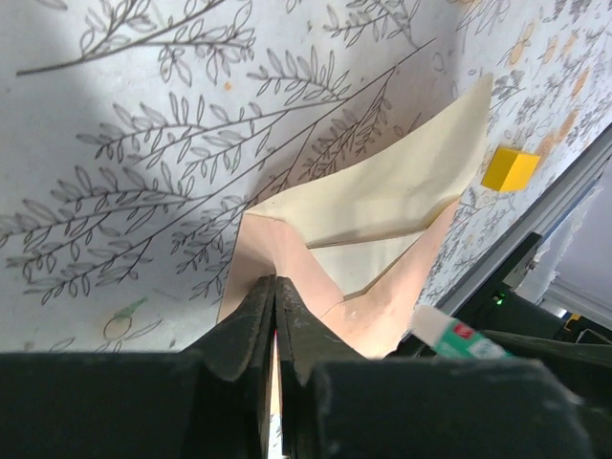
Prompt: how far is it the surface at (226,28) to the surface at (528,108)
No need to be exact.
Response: Around 23 cm

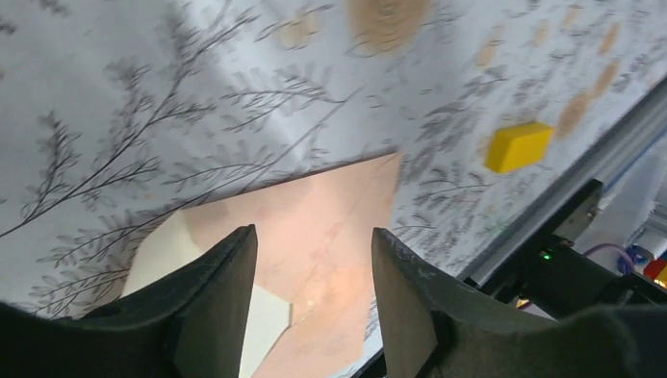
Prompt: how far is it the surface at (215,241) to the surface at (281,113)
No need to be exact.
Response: Around 6 cm

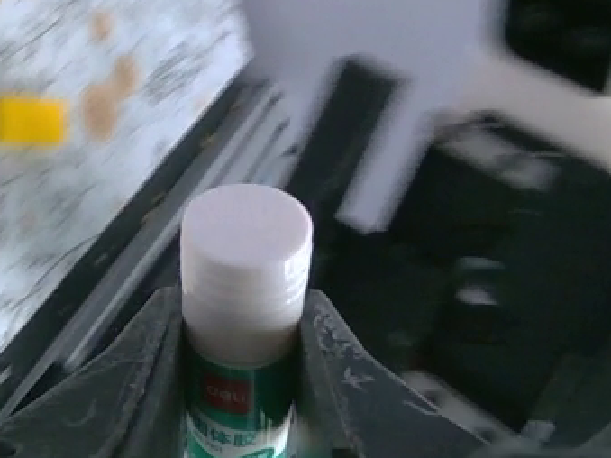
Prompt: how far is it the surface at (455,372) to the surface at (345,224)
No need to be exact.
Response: Around 6 cm

